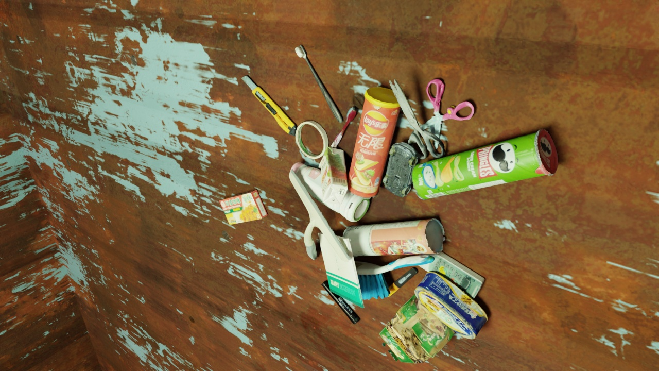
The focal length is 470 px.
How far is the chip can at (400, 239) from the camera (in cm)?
98.1
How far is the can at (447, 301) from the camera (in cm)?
95.1
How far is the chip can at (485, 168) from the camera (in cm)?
79.7
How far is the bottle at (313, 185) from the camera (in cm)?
104.7
